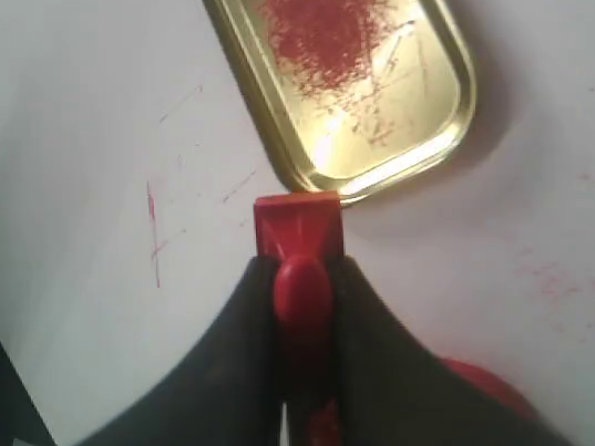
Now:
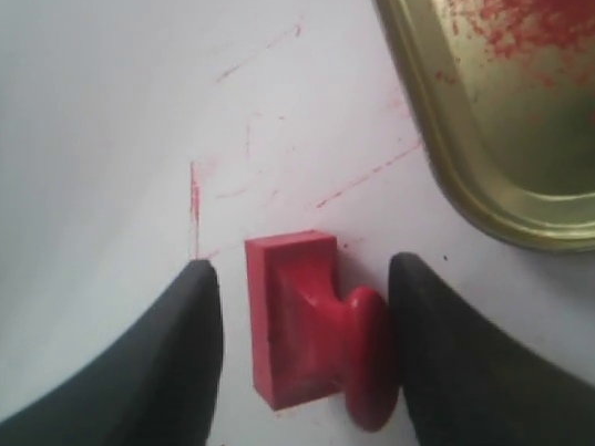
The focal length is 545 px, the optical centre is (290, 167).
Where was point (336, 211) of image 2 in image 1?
[234, 203]
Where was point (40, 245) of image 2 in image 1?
[53, 254]
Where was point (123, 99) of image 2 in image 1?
[101, 142]
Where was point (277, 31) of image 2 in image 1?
[190, 89]
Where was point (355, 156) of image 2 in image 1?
[240, 165]
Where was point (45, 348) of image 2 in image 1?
[62, 330]
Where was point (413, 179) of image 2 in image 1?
[273, 176]
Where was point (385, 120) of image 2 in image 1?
[254, 140]
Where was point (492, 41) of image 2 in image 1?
[300, 88]
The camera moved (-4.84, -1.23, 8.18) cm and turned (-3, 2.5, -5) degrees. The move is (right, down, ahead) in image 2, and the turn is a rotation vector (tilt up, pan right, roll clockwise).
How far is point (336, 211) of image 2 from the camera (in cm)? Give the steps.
Same point in image 1: (234, 203)
Lens distortion: small
With the camera's turn undone = (234, 203) rotated by (3, -2.5, 5) degrees = (208, 168)
Shift in x = 208 - 336 = -128 px
Pixels from centre = 208 - 290 = -82 px
Depth = (focal length * move right - pixels from centre * move ahead) / shift = (545 * (-4.84) - (-82) * 8.18) / (-128) = (-2637.8 - (-670.76)) / (-128) = -1967.04 / (-128) = 15.4 cm
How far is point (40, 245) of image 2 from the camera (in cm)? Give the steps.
Same point in image 1: (53, 254)
Lens distortion: small
With the camera's turn undone = (53, 254) rotated by (3, -2.5, 5) degrees = (20, 204)
Shift in y = 204 - 245 = -41 px
Pixels from centre = 204 - 167 = 37 px
Depth = (focal length * move down - pixels from centre * move ahead) / shift = (545 * (-1.23) - 37 * 8.18) / (-41) = (-670.35 - 302.66) / (-41) = -973.01 / (-41) = 23.7 cm
